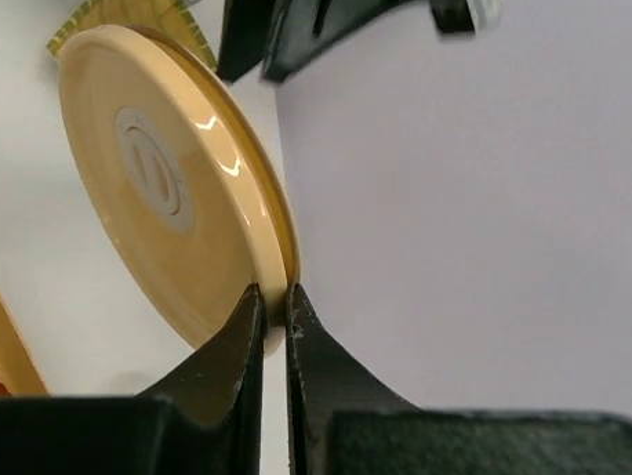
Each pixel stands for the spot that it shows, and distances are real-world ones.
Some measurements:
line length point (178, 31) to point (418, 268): 40.1 centimeters
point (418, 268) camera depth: 68.2 centimeters
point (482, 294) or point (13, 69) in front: Point (13, 69)
